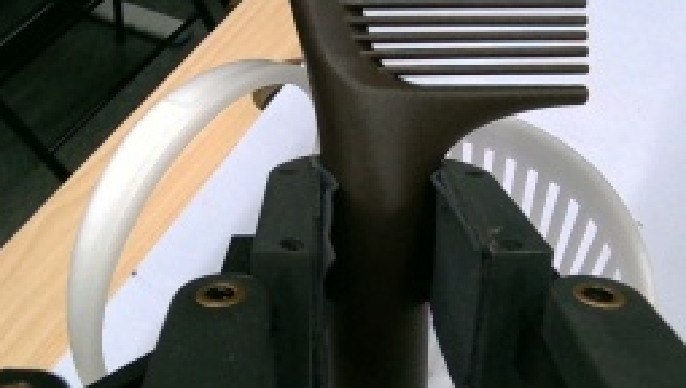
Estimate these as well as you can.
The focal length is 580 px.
- how far away is point (208, 241) from the camera in this shot
Answer in mm. Just the number.
= 268
- how far away is point (614, 243) from the camera in this shot
Answer in mm. Just the number.
= 137
- how far away is point (625, 327) from the camera in this shot
Answer in mm. Just the number.
= 68
- how far away is point (28, 20) from the camera in this shot
Answer in mm. Just the number.
= 860
- how far away is point (84, 295) from the camera in this shot
Answer in mm. Just the number.
= 100
- how far away is point (566, 25) from the camera in this shot
Answer in mm. Just the number.
= 103
